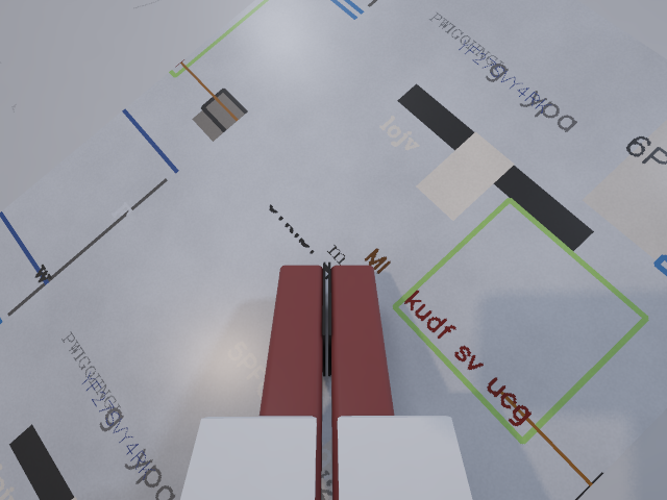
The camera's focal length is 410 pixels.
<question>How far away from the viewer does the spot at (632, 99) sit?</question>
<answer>14.4 cm.</answer>
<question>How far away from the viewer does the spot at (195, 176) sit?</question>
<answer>15.8 cm.</answer>
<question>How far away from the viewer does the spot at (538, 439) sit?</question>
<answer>12.2 cm.</answer>
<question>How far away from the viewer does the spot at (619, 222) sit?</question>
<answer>13.4 cm.</answer>
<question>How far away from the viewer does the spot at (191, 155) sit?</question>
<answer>16.1 cm.</answer>
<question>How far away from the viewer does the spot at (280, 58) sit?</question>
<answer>16.6 cm.</answer>
